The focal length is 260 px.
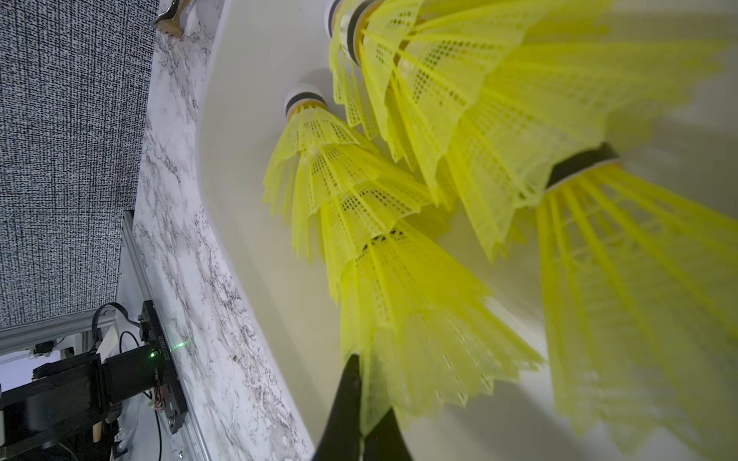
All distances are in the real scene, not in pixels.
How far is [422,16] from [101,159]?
2.104ft

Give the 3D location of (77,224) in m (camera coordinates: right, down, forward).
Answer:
(-0.569, 0.001, 0.520)

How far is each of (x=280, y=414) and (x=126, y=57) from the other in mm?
556

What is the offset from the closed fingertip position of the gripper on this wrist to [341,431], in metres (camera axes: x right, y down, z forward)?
(-0.005, -0.004, -0.033)

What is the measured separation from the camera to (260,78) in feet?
0.468

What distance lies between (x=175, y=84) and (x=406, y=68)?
1.257ft

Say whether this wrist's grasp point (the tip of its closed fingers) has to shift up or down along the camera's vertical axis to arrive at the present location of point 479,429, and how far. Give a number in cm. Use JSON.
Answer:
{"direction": "down", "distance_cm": 3.8}

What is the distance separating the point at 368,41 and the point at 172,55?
0.370 m

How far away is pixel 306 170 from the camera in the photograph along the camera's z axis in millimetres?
126

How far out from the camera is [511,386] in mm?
111

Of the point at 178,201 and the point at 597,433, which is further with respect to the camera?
the point at 178,201

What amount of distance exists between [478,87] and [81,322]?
3.082 feet

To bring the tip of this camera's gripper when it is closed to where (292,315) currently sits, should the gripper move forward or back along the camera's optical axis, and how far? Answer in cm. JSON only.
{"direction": "forward", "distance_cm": 2.8}

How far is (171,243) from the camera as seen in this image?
1.251 feet

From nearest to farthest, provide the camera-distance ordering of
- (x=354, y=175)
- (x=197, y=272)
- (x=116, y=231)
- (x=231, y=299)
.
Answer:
(x=354, y=175) < (x=231, y=299) < (x=197, y=272) < (x=116, y=231)

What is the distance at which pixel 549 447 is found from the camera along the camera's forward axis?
0.339 ft

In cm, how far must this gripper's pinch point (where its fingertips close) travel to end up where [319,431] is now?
2.9

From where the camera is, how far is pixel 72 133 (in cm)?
43.9

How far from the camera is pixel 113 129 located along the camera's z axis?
46.9 cm

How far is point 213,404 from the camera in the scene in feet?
1.027

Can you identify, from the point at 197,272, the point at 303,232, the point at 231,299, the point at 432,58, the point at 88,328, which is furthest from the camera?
the point at 88,328

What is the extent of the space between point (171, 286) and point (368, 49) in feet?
1.421

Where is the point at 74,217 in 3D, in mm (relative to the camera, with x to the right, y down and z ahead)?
(-565, -12, 510)

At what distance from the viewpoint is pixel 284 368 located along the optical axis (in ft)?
0.353

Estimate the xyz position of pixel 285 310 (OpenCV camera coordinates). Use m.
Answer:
(-0.036, 0.039, 0.124)

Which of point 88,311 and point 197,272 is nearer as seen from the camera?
point 197,272

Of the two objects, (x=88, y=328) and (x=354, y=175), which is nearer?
(x=354, y=175)
